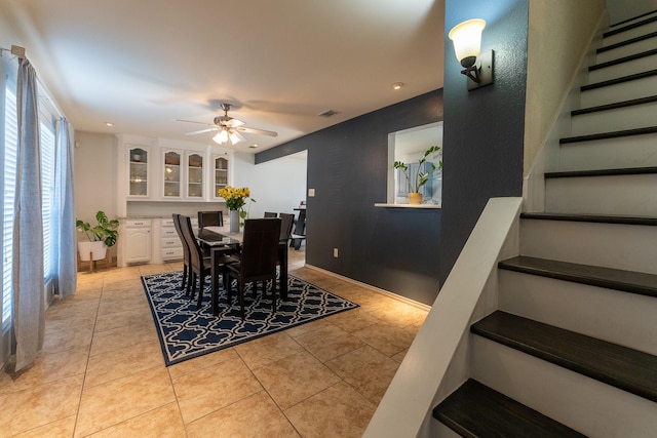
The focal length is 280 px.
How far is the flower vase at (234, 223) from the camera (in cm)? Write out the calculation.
Edge pixels: (234, 209), (234, 233)
Real span ≈ 30.4 cm
Span in the image = 233 - 209 = 24 px
Depth = focal length × real span / span in the image = 280 × 30.4 / 24 = 354.7 cm
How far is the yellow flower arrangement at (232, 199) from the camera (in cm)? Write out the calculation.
Edge pixels: (218, 195), (250, 195)
Real span ≈ 39.2 cm
Span in the image = 250 - 218 = 32 px
Depth = focal length × real span / span in the image = 280 × 39.2 / 32 = 343.0 cm
